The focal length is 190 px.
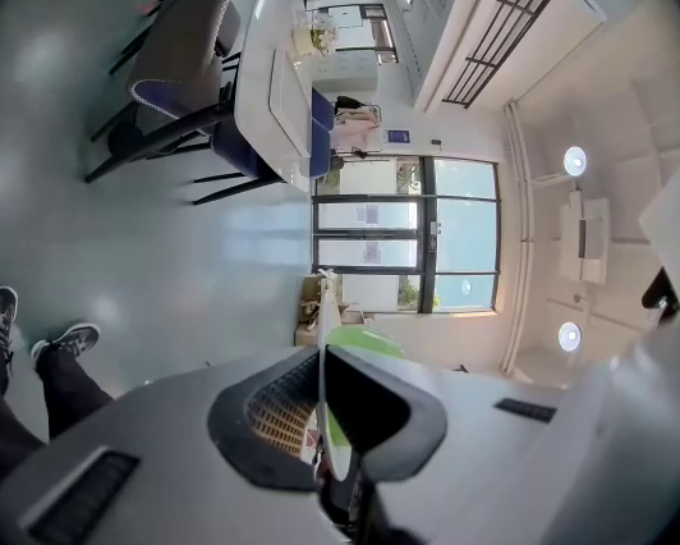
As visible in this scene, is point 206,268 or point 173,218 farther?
point 206,268

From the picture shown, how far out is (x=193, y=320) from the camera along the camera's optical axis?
1.024m

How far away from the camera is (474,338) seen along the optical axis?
4.099m

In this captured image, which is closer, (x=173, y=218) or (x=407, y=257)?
(x=173, y=218)

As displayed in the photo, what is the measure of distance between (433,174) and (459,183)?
0.658 m

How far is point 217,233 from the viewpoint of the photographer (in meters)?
1.233

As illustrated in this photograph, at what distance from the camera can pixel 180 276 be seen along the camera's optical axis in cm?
91.0

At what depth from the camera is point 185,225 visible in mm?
914

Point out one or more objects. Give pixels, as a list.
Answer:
- vegetable (362, 339)

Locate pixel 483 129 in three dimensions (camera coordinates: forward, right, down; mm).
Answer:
(3250, 3407, -3148)

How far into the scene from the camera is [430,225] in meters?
3.996

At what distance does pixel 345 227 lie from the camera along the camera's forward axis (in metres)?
4.140

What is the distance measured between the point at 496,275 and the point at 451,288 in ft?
4.064

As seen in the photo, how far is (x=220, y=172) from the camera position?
1152 millimetres

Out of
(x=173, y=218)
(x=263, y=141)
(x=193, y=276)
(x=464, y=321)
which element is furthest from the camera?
(x=464, y=321)

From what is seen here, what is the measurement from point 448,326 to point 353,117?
15.627ft

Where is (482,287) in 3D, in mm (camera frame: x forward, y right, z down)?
(4228, 3462, 411)

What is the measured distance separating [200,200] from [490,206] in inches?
211.75
